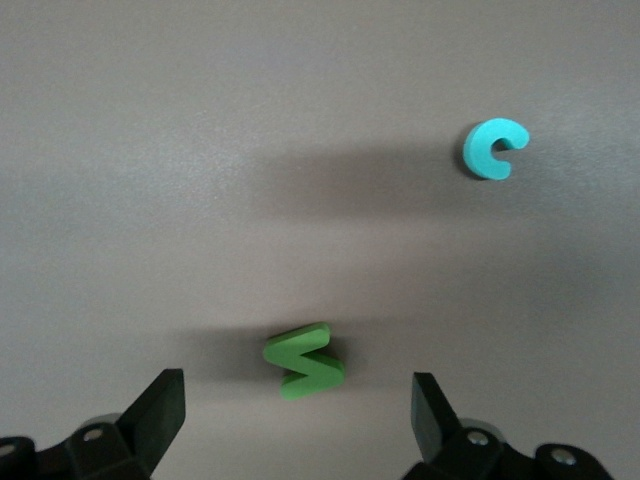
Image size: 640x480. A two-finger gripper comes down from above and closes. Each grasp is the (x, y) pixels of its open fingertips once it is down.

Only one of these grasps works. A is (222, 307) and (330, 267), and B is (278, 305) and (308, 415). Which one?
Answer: B

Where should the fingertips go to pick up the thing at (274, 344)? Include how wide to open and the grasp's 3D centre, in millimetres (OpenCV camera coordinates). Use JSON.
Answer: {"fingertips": [[251, 376], [357, 341]], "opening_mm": 54, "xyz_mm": [-9, 55, 186]}

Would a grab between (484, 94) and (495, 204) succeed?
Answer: Yes

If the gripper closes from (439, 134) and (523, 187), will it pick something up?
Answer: Yes

